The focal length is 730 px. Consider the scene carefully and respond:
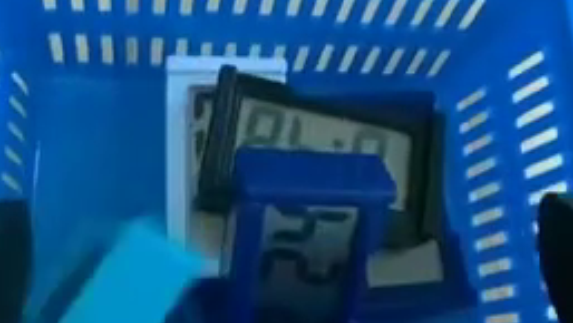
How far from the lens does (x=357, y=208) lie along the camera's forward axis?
0.539 feet

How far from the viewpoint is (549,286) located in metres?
0.11

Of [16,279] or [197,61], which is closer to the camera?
[16,279]

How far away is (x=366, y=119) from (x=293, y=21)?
33 mm

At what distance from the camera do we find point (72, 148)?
0.673 feet

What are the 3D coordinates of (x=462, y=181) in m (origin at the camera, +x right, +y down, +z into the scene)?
(0.051, 0.005, 0.217)

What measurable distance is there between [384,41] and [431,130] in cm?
2.9

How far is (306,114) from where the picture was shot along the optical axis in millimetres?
194

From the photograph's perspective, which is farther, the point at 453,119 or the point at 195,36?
the point at 453,119

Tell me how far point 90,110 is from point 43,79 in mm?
16

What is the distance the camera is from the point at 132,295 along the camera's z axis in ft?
0.49

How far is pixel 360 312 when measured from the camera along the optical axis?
180 millimetres

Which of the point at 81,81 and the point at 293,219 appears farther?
the point at 81,81

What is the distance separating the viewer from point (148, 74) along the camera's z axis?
212mm

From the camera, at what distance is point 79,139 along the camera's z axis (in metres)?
0.21

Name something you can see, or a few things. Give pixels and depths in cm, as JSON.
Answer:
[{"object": "teal block", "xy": [105, 308], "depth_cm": 14.9}, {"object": "blue block", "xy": [302, 263], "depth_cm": 17.0}]

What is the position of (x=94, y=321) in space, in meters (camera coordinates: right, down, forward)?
(-0.039, 0.032, 0.148)

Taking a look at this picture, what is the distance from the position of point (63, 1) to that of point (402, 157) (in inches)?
3.84
